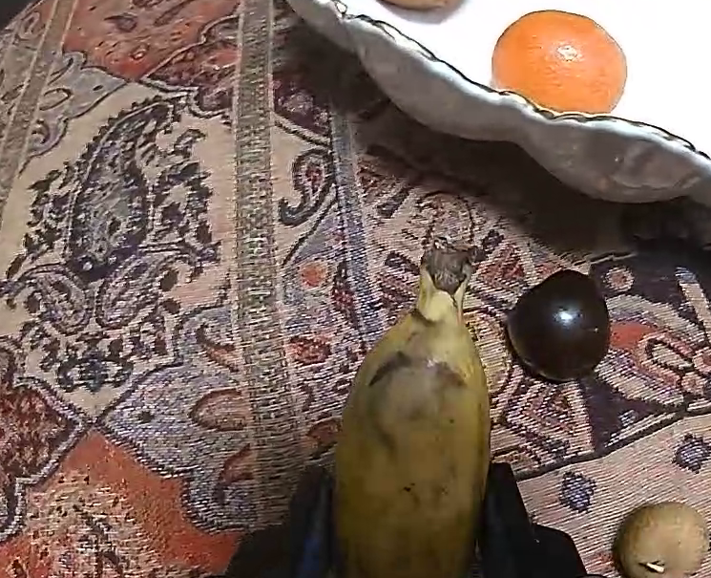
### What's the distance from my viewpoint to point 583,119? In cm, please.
approximately 11.9 centimeters

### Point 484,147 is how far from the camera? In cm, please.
approximately 19.7 centimeters

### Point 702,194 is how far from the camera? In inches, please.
approximately 5.4 inches

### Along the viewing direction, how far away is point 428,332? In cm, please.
approximately 10.2 centimeters

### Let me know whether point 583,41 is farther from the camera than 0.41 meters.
no

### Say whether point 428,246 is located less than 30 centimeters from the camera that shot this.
yes

